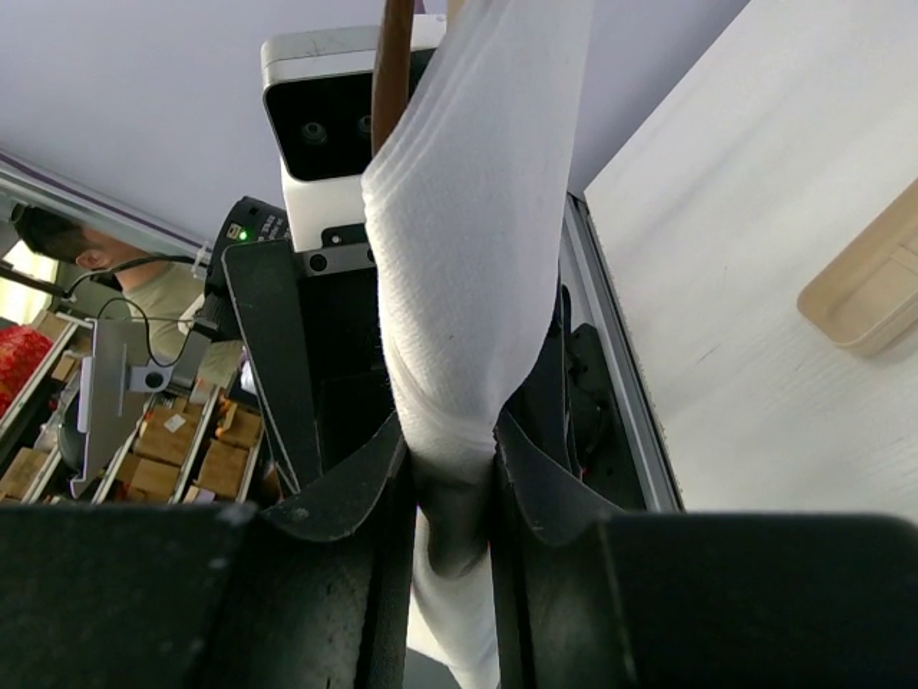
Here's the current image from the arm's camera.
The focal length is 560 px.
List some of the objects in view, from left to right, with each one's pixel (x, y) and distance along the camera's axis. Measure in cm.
1. cardboard box: [20, 474], 262.2 cm
2. red bag: [22, 349], 287.5 cm
3. metal storage rack: [27, 401], 279.3 cm
4. cardboard box: [50, 325], 305.0 cm
5. cardboard box: [131, 461], 279.8 cm
6. cardboard box: [157, 481], 281.9 cm
7. cardboard box: [167, 437], 295.5 cm
8. cardboard box: [182, 405], 309.3 cm
9. metal storage rack: [200, 437], 301.4 cm
10. cardboard box: [223, 468], 301.8 cm
11. beige plastic tray: [862, 300], 29.1 cm

